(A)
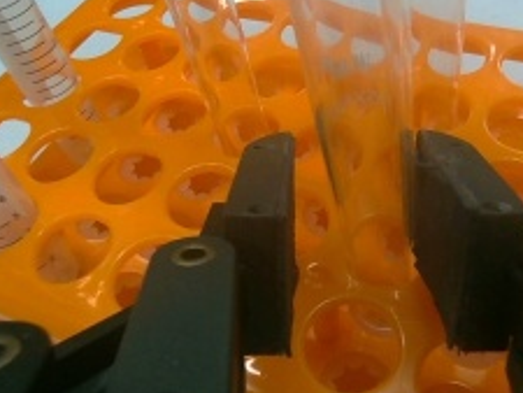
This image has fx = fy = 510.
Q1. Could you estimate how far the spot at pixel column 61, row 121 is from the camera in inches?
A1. 5.9 inches

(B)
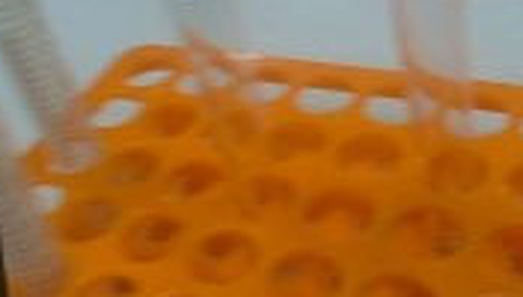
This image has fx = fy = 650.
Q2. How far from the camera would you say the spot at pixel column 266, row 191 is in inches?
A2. 7.0 inches

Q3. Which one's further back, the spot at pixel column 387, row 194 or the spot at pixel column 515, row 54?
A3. The spot at pixel column 515, row 54

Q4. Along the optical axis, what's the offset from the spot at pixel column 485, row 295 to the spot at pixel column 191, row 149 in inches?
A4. 2.2 inches

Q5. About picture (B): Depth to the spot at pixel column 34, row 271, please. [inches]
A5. 6.2 inches

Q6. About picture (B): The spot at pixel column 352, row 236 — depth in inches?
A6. 6.3 inches

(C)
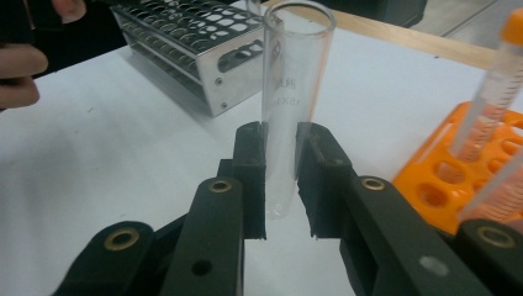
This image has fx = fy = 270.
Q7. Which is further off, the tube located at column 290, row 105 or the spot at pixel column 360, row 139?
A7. The spot at pixel column 360, row 139

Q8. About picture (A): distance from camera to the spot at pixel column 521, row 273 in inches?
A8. 2.7 inches

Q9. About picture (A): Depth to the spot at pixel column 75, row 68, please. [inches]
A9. 6.3 inches

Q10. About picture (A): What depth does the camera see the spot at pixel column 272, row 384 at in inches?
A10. 3.7 inches

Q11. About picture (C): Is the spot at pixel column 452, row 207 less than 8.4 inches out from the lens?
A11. Yes

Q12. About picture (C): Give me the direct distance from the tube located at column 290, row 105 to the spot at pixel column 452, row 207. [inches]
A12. 5.1 inches

